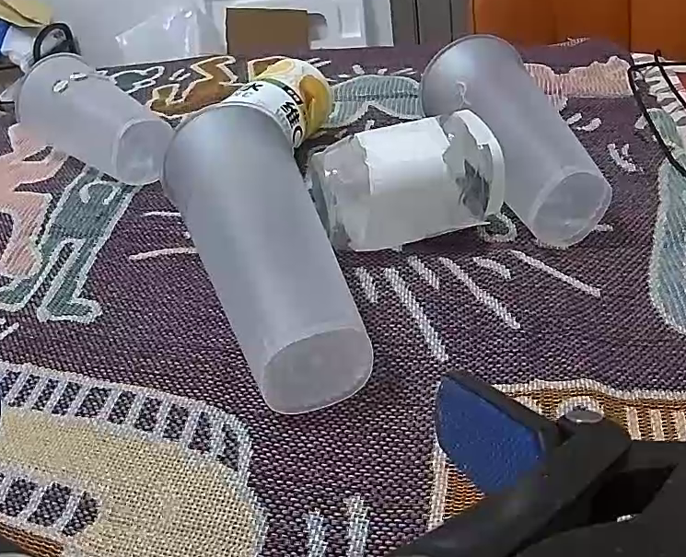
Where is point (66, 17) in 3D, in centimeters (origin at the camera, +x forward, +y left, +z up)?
(186.4, 82.6, 79.8)

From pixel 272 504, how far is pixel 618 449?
0.689 ft

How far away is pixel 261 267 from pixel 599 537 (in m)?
0.263

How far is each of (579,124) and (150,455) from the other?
40.3 cm

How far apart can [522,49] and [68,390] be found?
542 mm

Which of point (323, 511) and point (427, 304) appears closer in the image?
point (323, 511)

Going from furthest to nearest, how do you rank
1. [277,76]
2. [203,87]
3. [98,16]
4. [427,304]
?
[98,16], [203,87], [277,76], [427,304]

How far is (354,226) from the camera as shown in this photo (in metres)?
0.386

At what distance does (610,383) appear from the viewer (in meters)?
0.305

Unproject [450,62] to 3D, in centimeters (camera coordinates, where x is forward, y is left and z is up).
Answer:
(44.6, -7.6, 14.3)

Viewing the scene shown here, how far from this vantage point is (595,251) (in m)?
0.388

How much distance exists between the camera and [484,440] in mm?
117

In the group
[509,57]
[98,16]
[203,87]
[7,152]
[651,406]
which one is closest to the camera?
[651,406]

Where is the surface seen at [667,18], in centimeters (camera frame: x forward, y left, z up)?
(81.5, -45.7, 33.2)

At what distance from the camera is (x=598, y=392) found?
298mm

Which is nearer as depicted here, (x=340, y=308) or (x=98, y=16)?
(x=340, y=308)

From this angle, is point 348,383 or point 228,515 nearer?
point 228,515

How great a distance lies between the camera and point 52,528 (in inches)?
10.38

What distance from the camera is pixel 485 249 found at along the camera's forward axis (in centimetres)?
39.8

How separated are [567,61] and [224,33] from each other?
140.7 centimetres

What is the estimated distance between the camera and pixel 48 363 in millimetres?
346

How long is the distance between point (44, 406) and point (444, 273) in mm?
225

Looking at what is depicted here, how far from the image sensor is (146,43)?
5.638 ft
